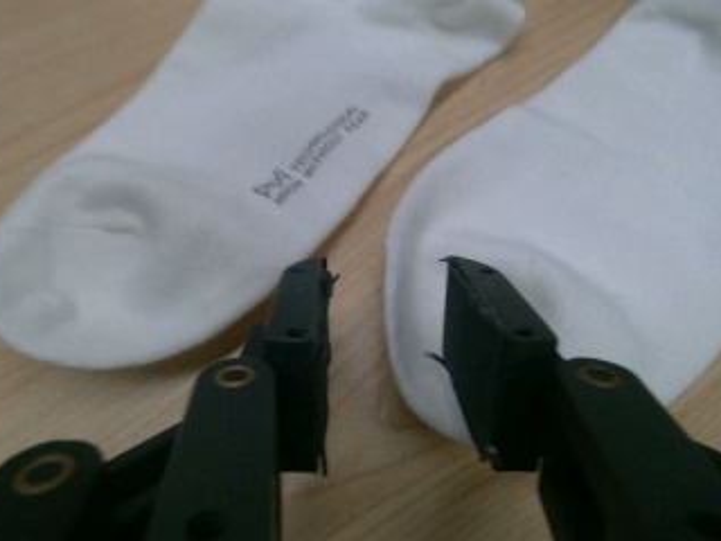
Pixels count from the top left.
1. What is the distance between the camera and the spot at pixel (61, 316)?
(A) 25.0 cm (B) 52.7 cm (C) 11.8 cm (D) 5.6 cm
C
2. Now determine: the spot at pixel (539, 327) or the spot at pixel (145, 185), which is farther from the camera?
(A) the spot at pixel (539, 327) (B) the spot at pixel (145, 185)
B
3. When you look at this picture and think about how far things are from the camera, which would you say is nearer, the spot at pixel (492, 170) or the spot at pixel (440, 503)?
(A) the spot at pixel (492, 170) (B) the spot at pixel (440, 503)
B
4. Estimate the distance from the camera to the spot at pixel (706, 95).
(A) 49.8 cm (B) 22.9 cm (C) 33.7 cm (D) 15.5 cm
D
